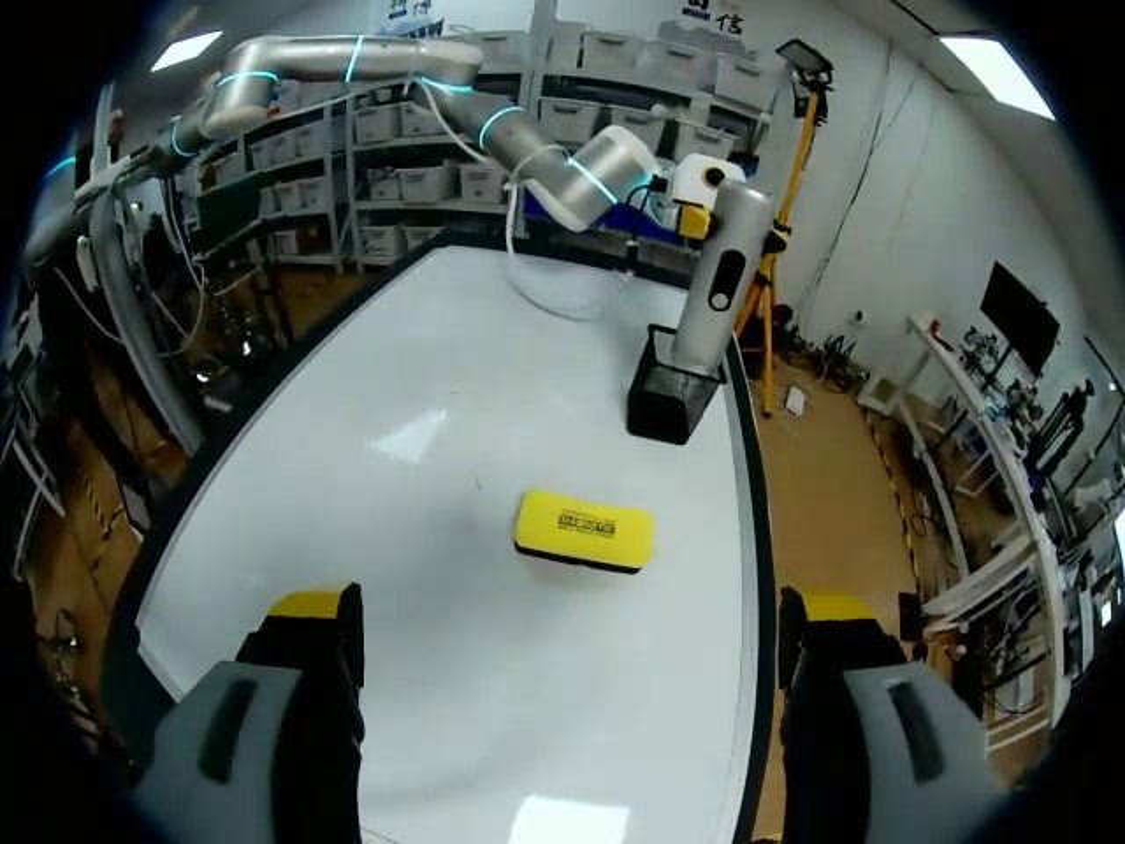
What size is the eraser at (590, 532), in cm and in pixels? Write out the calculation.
Actual span ≈ 11.0 cm
Edge pixels: (517, 519), (652, 544)
Span in the image = √((652 - 517)² + (544 - 519)²) = 137 px
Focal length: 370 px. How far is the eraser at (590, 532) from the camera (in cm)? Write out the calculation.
Depth = focal length × actual span / span in the image = 370 × 11.0 / 137 = 29.7 cm
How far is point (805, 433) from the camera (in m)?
1.659
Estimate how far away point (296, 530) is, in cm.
26.4
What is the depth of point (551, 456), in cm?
36.5
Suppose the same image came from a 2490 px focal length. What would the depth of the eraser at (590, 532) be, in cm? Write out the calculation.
Depth = focal length × actual span / span in the image = 2490 × 11.0 / 137 = 199.9 cm
